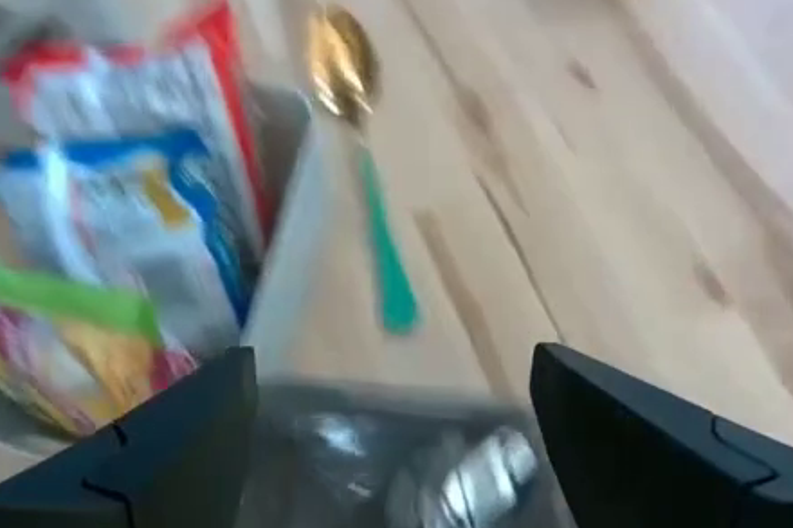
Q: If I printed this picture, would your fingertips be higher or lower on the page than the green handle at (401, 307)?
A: Lower.
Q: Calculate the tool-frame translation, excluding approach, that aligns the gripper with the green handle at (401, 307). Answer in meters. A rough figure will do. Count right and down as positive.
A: [0.02, 0.07]
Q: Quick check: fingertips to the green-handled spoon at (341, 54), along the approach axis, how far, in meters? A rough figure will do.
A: 0.28
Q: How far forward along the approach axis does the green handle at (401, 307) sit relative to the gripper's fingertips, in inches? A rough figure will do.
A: 8
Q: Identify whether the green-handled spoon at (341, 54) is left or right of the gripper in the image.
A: left
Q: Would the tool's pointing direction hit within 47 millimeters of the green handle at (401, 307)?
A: No.
